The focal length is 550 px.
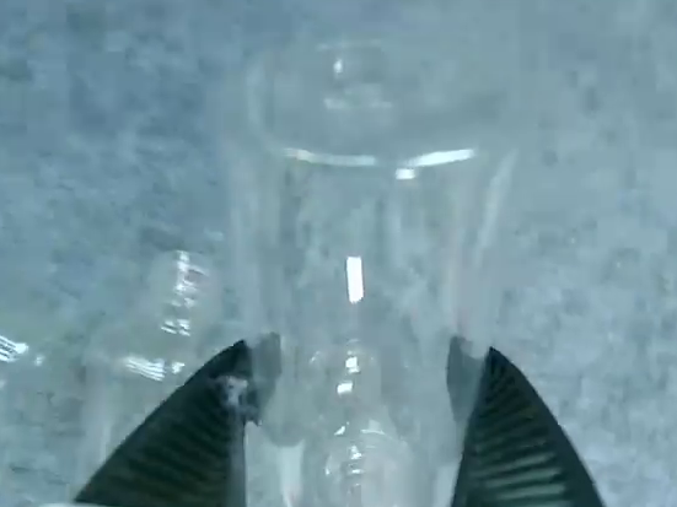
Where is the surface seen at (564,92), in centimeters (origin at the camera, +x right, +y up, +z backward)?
(5.9, 4.2, -14.2)

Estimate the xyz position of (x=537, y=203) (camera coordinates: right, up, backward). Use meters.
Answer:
(0.056, 0.014, -0.154)

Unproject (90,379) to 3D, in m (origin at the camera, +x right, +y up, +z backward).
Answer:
(-0.081, -0.042, -0.185)

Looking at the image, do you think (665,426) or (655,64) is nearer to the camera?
(655,64)

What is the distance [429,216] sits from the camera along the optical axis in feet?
0.486

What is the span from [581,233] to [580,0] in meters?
0.062

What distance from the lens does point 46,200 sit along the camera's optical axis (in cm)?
16.1

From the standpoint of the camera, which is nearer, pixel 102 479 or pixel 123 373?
pixel 102 479

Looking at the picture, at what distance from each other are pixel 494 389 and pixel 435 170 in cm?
6.1

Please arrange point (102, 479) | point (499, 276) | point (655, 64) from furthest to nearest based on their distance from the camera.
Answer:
point (499, 276), point (655, 64), point (102, 479)

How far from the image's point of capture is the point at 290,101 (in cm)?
14.3

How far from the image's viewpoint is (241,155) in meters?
0.152

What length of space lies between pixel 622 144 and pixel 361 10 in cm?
7.8

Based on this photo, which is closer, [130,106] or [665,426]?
[130,106]

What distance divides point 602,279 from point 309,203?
90 mm

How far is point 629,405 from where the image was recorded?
0.180m

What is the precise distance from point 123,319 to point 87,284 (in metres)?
0.015

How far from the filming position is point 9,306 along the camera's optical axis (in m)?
0.175

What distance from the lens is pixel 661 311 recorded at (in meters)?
0.166

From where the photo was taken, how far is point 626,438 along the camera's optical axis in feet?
0.606

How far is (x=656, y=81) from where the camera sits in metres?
0.140

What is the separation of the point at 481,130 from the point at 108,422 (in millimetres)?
154

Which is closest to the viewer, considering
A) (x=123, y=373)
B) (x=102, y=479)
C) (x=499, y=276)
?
(x=102, y=479)
